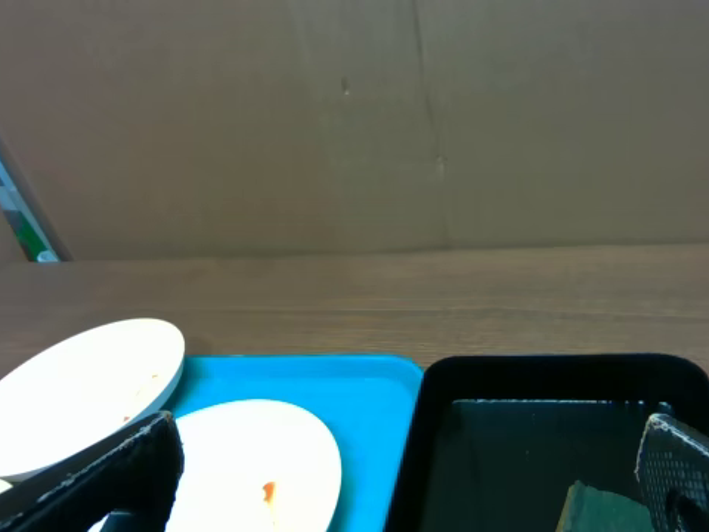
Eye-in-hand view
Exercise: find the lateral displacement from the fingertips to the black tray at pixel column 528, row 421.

right 8.5cm

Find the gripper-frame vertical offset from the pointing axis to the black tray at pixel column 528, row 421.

down 17.5cm

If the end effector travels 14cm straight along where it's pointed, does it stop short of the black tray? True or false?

true

